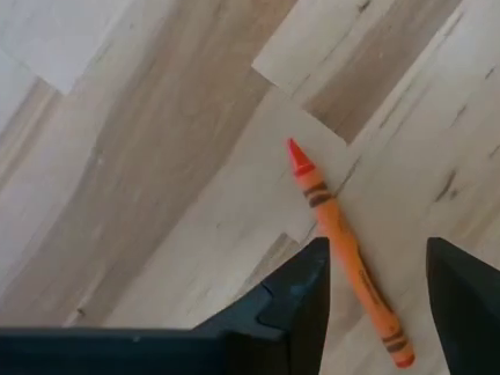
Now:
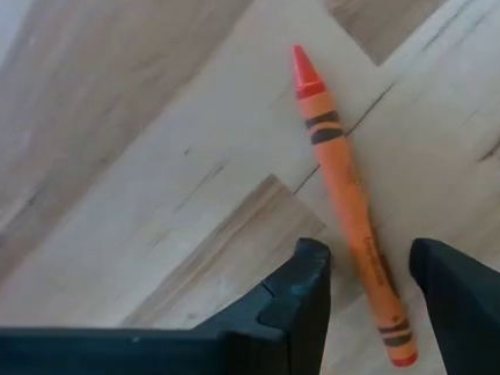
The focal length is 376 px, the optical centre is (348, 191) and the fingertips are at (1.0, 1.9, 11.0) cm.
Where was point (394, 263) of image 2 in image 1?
[384, 285]
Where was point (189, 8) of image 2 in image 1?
[212, 125]
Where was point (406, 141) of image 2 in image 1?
[378, 195]
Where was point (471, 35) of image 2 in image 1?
[411, 114]
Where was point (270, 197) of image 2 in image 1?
[284, 250]
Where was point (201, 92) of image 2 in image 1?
[226, 181]
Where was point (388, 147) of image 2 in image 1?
[365, 201]
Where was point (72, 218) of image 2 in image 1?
[135, 287]
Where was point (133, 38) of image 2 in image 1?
[174, 150]
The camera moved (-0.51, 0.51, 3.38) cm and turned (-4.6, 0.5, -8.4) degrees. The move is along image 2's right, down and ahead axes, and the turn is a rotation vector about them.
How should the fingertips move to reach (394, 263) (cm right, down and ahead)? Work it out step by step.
In image 1: (384, 285)
Lens distortion: small
Corrected for the turn = (384, 285) rotated by (4.6, -0.5, 8.4) degrees = (368, 257)
Parallax in x = 368 - 394 = -26 px
Pixels from centre = 368 - 348 = 20 px
Depth = (focal length · move right - pixels from centre · move ahead) / parallax = (376 · (-0.51) - 20 · 3.38) / (-26) = (-191.76 - 67.6) / (-26) = -259.36 / (-26) = 10.0 cm
Right of the camera = (x - centre x) · depth / focal length = (394 - 348) · 10.0 / 376 = 1.2 cm
Down from the camera = (y - centre y) · depth / focal length = (263 - 191) · 10.0 / 376 = 1.9 cm
Offset = (right, down, depth) - fingertips = (1.2, 1.9, 10.0) - (1.0, 1.9, 11.0) = (0.2, 0.0, -1.0) cm
Would closing now pinch that exact spot? yes
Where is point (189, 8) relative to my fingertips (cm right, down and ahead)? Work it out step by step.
In image 1: (212, 125)
Lens distortion: small
Corrected for the turn = (212, 125) rotated by (4.6, -0.5, 8.4) degrees = (219, 73)
Parallax in y = 73 - 8 = 65 px
Pixels from centre = 73 - 191 = -118 px
Depth = (focal length · move down - pixels from centre · move ahead) / parallax = (376 · 0.51 - (-118) · 3.38) / 65 = (191.76 - (-398.84)) / 65 = 590.6 / 65 = 9.1 cm
Right of the camera = (x - centre x) · depth / focal length = (189 - 348) · 9.1 / 376 = -3.8 cm
Down from the camera = (y - centre y) · depth / focal length = (8 - 191) · 9.1 / 376 = -4.4 cm
Offset = (right, down, depth) - fingertips = (-3.8, -4.4, 9.1) - (1.0, 1.9, 11.0) = (-4.8, -6.3, -1.9) cm
Would closing now pinch that exact spot? no
